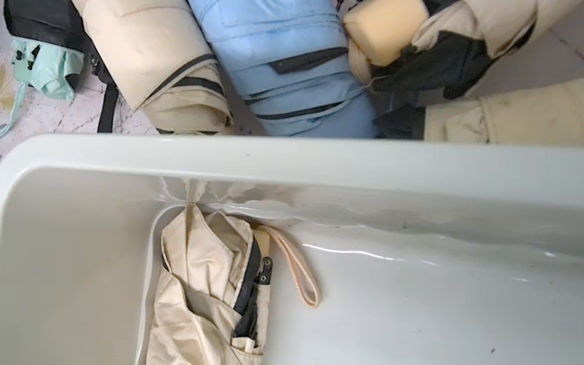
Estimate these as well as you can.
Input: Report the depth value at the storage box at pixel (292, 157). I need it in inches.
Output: 4.1 inches
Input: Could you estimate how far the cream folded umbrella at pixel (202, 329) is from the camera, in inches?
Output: 7.6 inches
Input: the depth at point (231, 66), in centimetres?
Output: 21.1 centimetres
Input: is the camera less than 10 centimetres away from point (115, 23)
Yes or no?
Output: No
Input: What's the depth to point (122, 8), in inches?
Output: 7.4 inches
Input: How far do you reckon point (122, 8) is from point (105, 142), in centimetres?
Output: 10.4 centimetres
